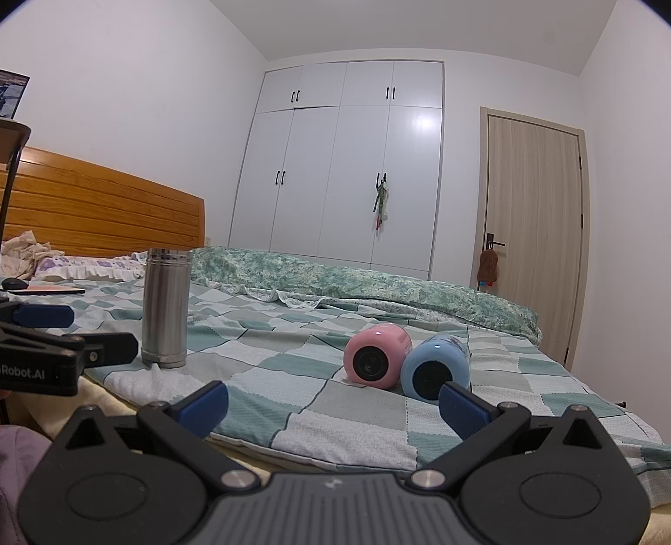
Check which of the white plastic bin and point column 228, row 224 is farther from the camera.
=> This photo doesn't show any white plastic bin.
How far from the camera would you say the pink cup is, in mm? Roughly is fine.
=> Around 392 millimetres.
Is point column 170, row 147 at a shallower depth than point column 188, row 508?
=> no
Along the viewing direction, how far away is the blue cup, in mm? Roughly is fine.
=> Close to 336 millimetres.
